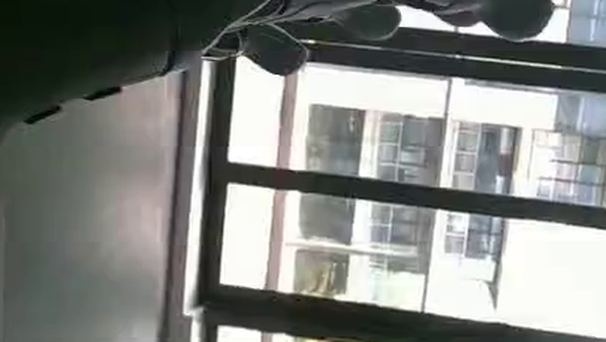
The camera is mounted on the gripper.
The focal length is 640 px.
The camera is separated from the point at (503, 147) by 102.4in.
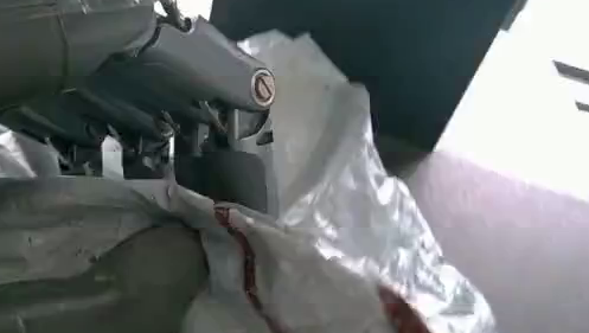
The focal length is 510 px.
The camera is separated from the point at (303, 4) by 12.3in.
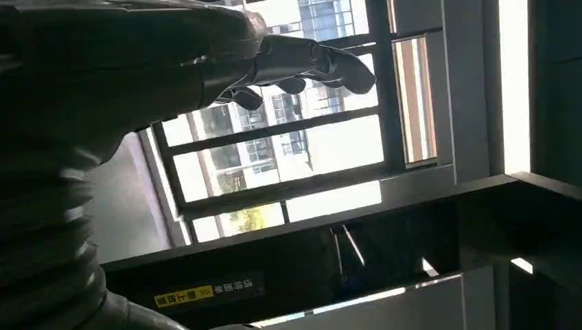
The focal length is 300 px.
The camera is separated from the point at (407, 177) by 105.7in.
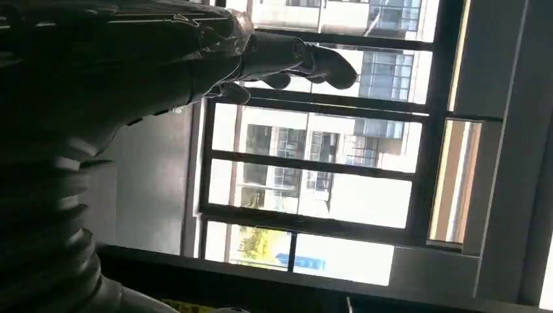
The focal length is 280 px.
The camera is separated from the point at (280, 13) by 107.8in.
